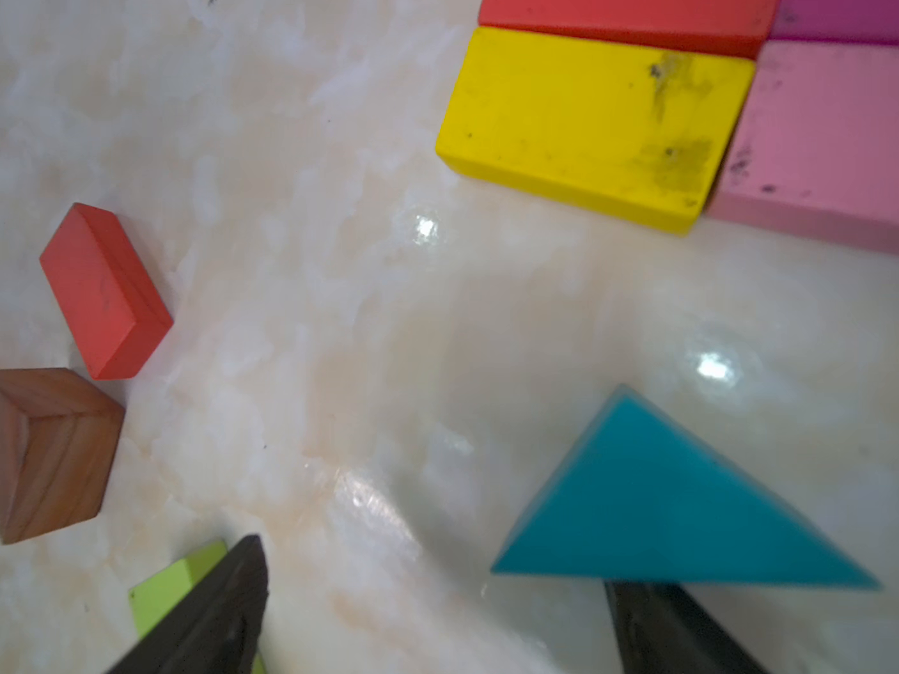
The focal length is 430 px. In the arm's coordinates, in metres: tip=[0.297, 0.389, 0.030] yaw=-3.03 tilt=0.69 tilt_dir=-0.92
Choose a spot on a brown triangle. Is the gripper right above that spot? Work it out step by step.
Brown triangle: at (48, 450)
Where the gripper would land: (463, 538)
Error right in the image ≈ -0.141 m
Error up in the image ≈ 0.014 m
Image right, in the arm's axes = (cos(yaw), sin(yaw)) = (cos(-3.03), sin(-3.03)) = (-0.994, -0.111)
Image up, in the arm's axes = (-sin(yaw), cos(yaw)) = (0.111, -0.994)
Move = error right · image right + error up · image up = -0.141 · (-0.994, -0.111) + 0.014 · (0.111, -0.994) = (0.142, 0.002) m
New position = tip + move = (0.297, 0.389) + (0.142, 0.002) = (0.439, 0.391) m
Length of the move = √(0.142² + 0.002²) = 0.142 m
Lined up (within 0.02 m)? 0.142 ≥ 0.02, so no
